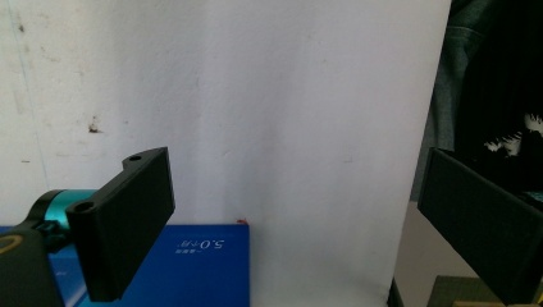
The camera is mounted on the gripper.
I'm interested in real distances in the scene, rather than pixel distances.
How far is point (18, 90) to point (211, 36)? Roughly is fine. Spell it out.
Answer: six inches
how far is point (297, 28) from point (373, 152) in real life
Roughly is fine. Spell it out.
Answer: five inches
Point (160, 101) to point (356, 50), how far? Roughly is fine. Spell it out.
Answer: six inches
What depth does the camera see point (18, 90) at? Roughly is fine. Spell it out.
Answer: eight inches
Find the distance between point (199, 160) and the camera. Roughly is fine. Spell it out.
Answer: nine inches
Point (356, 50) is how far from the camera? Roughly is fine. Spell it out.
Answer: eight inches
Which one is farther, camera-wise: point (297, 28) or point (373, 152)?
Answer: point (373, 152)
